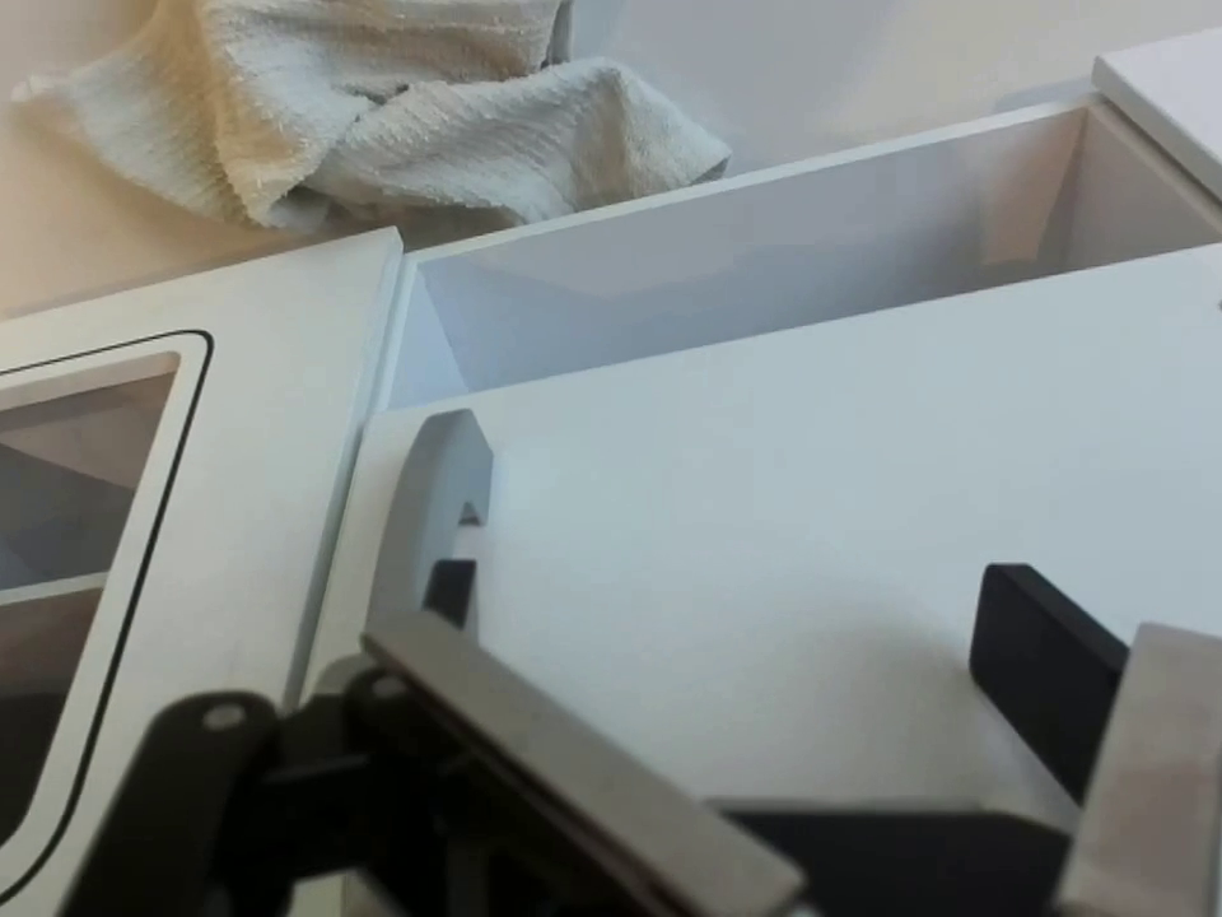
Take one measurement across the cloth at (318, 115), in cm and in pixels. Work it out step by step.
True span ≈ 25.2 cm
Edges: (33, 115), (684, 115)
Apparent span = 684 - 33 = 651 px
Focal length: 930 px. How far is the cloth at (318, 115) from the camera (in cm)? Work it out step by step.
Distance from the camera = focal length · true span / apparent span = 930 · 25.2 / 651 = 36.0 cm
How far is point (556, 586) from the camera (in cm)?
20.8
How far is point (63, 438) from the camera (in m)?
0.351
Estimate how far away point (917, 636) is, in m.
0.176
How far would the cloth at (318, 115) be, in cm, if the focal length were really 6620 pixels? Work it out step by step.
Distance from the camera = focal length · true span / apparent span = 6620 · 25.2 / 651 = 256.3 cm
